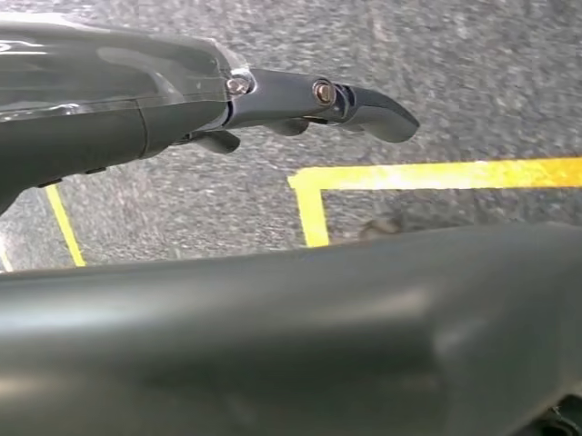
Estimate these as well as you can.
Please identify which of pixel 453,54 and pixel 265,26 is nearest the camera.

Pixel 453,54

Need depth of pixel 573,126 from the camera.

27.2 centimeters

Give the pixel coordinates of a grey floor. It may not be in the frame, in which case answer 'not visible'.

497,74

